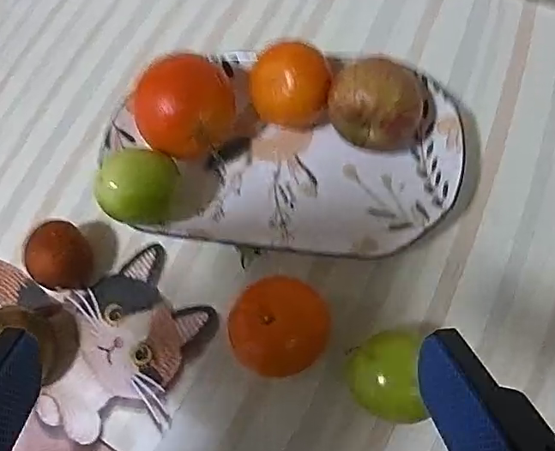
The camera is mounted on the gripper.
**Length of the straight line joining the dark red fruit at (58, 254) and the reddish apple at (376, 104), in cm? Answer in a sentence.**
The Euclidean distance from the dark red fruit at (58, 254) to the reddish apple at (376, 104) measures 24.0 cm.

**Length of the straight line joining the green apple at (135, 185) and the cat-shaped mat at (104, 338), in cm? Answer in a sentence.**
The Euclidean distance from the green apple at (135, 185) to the cat-shaped mat at (104, 338) measures 12.1 cm.

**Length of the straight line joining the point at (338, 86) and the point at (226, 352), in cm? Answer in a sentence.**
The Euclidean distance from the point at (338, 86) to the point at (226, 352) measures 19.2 cm.

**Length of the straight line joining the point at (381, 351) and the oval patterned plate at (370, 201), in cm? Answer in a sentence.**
The Euclidean distance from the point at (381, 351) to the oval patterned plate at (370, 201) measures 11.4 cm.

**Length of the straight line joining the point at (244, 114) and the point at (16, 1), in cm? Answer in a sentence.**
The Euclidean distance from the point at (244, 114) to the point at (16, 1) measures 38.3 cm.

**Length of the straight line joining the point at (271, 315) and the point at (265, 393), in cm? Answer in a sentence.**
The Euclidean distance from the point at (271, 315) to the point at (265, 393) measures 6.5 cm.

